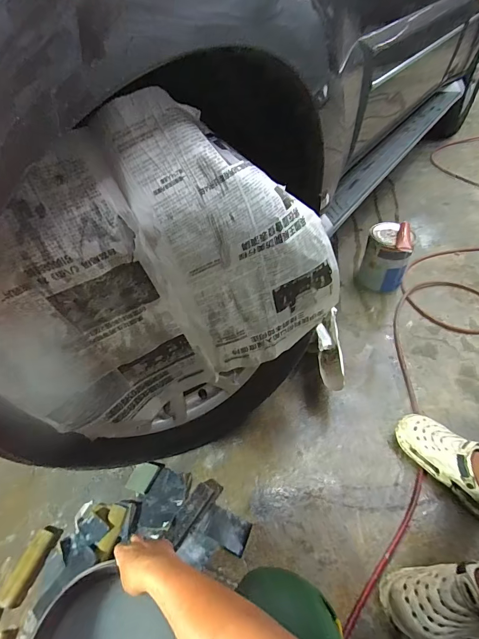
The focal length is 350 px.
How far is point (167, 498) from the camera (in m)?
0.873
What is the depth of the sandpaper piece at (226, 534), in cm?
82.4
